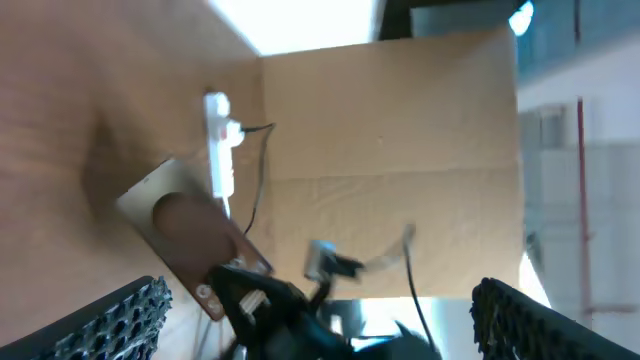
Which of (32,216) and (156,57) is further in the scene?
(156,57)

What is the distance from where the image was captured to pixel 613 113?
259.7 cm

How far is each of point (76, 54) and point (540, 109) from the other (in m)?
3.580

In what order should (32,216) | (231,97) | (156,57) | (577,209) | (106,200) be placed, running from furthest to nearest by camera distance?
(577,209), (231,97), (156,57), (106,200), (32,216)

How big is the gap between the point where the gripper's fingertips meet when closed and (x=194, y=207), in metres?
0.274

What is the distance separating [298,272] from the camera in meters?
1.082

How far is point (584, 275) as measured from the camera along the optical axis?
2989mm

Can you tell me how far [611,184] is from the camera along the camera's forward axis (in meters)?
2.890

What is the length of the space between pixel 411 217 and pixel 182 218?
0.814 metres

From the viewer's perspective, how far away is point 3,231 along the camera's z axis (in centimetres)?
26.5

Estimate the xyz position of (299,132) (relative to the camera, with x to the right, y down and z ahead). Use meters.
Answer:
(-0.074, -0.156, 1.062)

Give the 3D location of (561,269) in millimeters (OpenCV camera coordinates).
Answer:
(2261, 841, 3039)

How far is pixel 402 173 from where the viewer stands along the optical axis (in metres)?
1.019

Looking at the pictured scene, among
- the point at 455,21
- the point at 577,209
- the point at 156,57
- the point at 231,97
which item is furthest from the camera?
the point at 577,209

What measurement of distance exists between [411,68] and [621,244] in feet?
10.671

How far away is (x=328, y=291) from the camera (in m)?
0.329

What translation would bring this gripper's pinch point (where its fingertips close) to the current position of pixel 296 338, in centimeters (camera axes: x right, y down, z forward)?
(-2.2, 10.8, 19.5)

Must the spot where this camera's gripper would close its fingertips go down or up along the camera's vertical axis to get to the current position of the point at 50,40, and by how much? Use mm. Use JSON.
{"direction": "up", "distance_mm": 172}

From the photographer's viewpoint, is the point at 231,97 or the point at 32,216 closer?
the point at 32,216

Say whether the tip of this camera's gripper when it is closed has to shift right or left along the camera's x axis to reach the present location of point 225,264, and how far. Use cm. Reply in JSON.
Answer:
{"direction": "left", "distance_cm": 9.7}

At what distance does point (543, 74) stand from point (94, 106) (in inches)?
99.43

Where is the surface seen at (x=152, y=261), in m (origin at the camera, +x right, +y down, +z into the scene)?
(-0.237, 0.113, 0.451)

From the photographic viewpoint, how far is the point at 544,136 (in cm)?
301.1

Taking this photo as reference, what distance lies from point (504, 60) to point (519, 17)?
0.130 m

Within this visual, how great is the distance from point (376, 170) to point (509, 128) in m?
0.413

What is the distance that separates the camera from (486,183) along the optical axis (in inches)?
38.87

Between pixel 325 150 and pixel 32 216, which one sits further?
pixel 325 150
